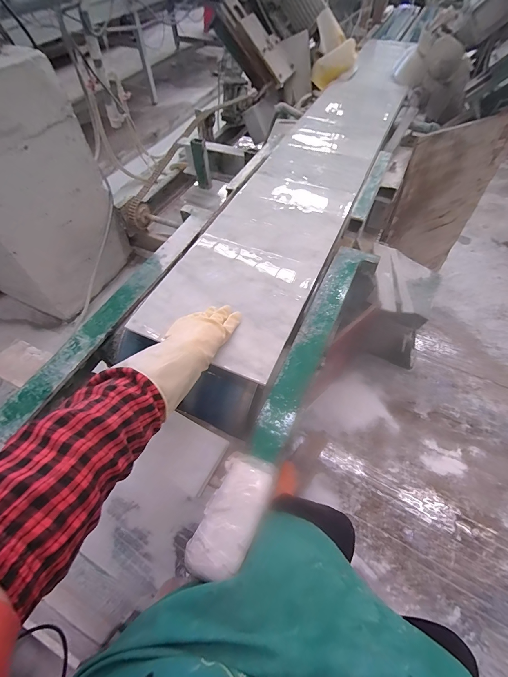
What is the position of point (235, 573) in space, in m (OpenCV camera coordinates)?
(-0.025, 0.310, 0.398)

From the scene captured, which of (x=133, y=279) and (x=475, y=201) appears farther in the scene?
(x=475, y=201)

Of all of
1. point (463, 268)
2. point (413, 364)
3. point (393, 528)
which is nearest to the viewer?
point (393, 528)

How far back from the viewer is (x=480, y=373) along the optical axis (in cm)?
132.4

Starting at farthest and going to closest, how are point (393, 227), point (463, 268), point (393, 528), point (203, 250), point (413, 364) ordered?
point (463, 268)
point (413, 364)
point (393, 227)
point (393, 528)
point (203, 250)

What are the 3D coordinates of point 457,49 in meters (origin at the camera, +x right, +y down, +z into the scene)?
(0.730, -1.039, 1.080)

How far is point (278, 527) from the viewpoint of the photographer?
464mm

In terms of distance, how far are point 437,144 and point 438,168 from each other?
0.085 meters

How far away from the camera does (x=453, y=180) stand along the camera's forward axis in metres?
1.156

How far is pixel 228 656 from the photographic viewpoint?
1.115 ft

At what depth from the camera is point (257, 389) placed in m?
0.580

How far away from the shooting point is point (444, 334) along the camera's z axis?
143.0cm

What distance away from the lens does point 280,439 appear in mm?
497

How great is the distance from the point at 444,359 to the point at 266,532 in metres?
1.236

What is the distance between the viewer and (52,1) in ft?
4.474

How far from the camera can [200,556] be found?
15.84 inches

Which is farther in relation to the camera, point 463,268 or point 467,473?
point 463,268

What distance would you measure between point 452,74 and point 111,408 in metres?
1.638

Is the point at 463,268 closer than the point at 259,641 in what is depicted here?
No

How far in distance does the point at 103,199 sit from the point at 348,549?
1.606m

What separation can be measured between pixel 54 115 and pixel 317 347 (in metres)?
1.323

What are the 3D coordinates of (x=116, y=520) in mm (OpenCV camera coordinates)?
(-481, 638, 1051)

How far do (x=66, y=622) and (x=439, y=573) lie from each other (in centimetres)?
104.5
